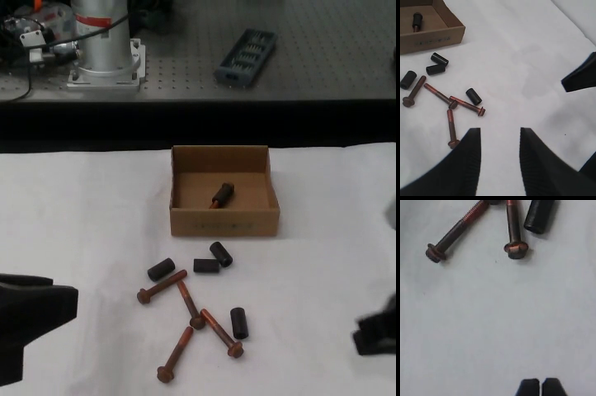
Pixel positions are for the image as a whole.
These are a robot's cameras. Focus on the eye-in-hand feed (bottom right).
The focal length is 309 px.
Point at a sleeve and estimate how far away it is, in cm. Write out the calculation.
Position in the image: (541, 209)
Edges: (529, 206), (550, 213)
Apparent size = √((550 − 529)² + (213 − 206)²) = 22 px
Real size ≈ 1.5 cm
Distance = focal length × real size / apparent size = 309 × 1.5 / 22 = 21.1 cm
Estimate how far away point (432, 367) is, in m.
0.26
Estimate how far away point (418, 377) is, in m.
0.27
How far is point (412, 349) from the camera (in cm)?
27.2
